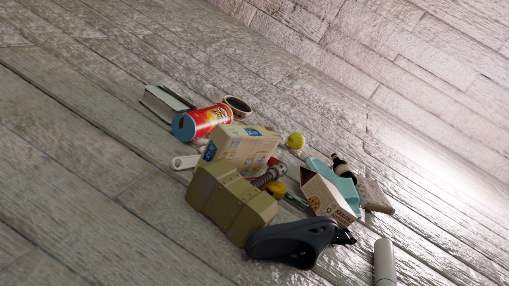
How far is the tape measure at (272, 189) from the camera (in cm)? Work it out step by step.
Edge pixels: (265, 184), (283, 196)
Physical size ~ 6.0 cm
Size in the image = sqrt((283 - 265)**2 + (196 - 184)**2) = 22 px
Focal length ~ 360 px
Depth = focal length * physical size / size in the image = 360 * 6.0 / 22 = 98.2 cm
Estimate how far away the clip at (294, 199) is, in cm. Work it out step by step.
Edge pixels: (286, 191), (308, 206)
Physical size ~ 7.7 cm
Size in the image = sqrt((308 - 286)**2 + (206 - 191)**2) = 27 px
Depth = focal length * physical size / size in the image = 360 * 7.7 / 27 = 102.7 cm
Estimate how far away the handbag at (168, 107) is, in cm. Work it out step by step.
Edge pixels: (139, 100), (196, 109)
Physical size ~ 17.9 cm
Size in the image = sqrt((196 - 139)**2 + (109 - 100)**2) = 58 px
Depth = focal length * physical size / size in the image = 360 * 17.9 / 58 = 111.1 cm
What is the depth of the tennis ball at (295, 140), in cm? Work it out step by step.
Edge pixels: (286, 140), (305, 140)
Physical size ~ 6.7 cm
Size in the image = 305 - 286 = 19 px
Depth = focal length * physical size / size in the image = 360 * 6.7 / 19 = 126.9 cm
